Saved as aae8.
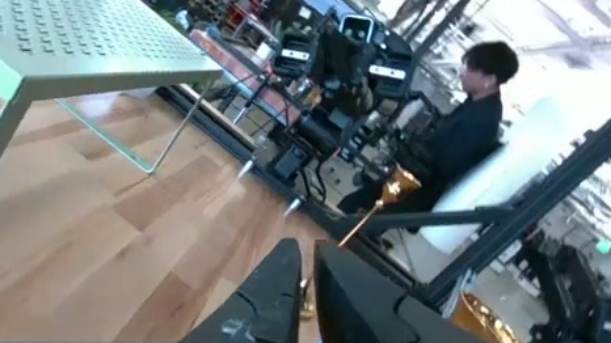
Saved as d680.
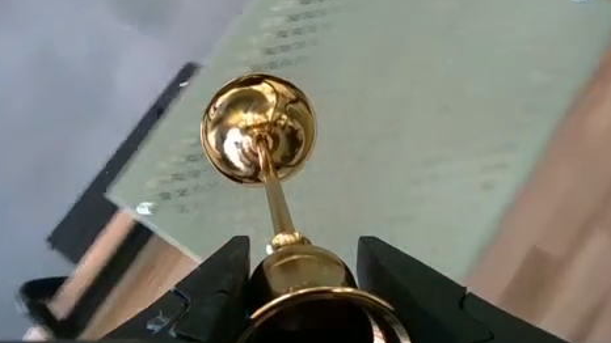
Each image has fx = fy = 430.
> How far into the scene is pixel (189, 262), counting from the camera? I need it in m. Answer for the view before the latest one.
0.405
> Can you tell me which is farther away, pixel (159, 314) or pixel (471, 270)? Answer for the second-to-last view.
pixel (471, 270)
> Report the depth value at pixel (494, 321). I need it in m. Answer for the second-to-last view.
0.182
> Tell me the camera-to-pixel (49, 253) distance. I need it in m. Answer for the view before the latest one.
0.292
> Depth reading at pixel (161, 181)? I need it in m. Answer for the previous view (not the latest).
0.500
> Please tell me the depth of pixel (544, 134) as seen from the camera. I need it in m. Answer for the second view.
0.300
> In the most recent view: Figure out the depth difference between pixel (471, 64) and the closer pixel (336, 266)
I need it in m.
0.223
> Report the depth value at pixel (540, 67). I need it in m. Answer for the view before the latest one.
3.363
